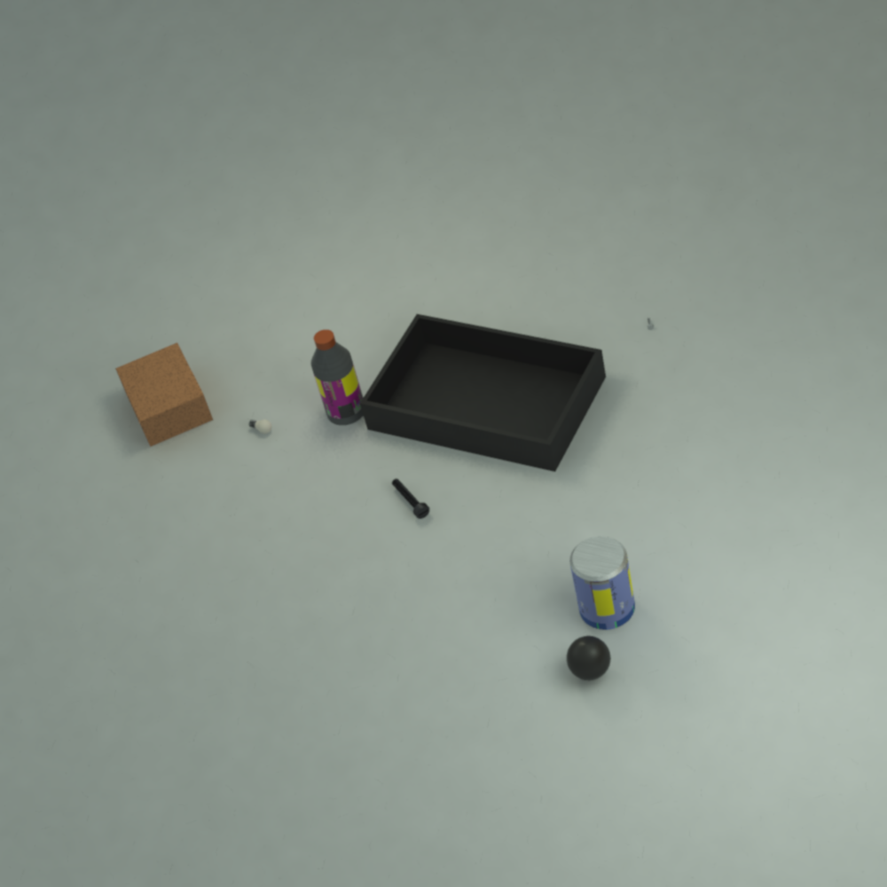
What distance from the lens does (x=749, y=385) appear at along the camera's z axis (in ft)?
8.80

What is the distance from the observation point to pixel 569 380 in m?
2.75

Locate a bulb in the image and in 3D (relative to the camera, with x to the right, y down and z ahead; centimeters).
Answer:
[261, 425], at (-27.2, -2.7, 277.4)

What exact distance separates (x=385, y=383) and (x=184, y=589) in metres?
0.43

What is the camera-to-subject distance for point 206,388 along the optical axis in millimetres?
2879

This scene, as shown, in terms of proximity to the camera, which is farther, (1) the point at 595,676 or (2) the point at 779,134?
(2) the point at 779,134

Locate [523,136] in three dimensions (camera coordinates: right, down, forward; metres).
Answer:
(0.137, -0.524, 3.173)

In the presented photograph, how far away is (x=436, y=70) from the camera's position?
3348 millimetres

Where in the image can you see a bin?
(484, 391)

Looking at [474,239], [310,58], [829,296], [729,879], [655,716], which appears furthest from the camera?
[310,58]

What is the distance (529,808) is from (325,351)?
0.76m

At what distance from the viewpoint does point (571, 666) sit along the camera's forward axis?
235.2cm

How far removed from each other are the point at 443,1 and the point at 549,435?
122.2cm

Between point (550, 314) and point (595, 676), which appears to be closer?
point (595, 676)

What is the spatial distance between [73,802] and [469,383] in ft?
2.79

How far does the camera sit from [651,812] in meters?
2.23

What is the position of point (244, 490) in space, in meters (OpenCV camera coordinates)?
(-0.291, 0.068, 2.715)

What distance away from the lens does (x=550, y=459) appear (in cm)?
261.6

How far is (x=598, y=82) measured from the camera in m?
3.24
